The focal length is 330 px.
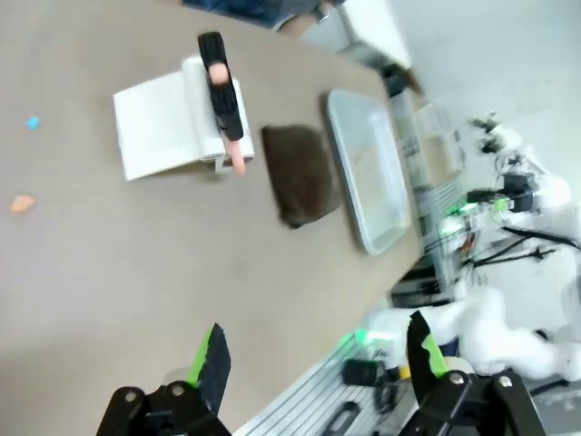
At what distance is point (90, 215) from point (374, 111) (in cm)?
75.7

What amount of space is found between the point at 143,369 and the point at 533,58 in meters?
3.83

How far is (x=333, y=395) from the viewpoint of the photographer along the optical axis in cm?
76.0

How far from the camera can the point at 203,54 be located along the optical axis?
9.75 inches

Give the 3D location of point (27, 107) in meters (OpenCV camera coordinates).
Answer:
(-0.261, -0.114, 0.238)

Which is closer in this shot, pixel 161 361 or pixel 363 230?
pixel 161 361

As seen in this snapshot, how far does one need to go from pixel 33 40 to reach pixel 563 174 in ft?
12.42

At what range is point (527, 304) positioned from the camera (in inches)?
110.79

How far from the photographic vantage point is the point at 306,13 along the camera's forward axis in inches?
26.00

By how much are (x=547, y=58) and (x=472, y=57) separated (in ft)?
2.85

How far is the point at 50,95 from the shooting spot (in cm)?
25.7

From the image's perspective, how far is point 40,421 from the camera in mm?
198

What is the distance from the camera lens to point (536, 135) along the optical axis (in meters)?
2.60

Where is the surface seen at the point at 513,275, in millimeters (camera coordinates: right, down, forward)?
(2363, 558, 2902)

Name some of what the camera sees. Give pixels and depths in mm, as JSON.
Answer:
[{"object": "table", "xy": [109, 272], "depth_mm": 292}]

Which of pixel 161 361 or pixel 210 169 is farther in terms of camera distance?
pixel 210 169

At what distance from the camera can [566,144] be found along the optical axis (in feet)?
7.84

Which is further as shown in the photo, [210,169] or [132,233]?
[210,169]
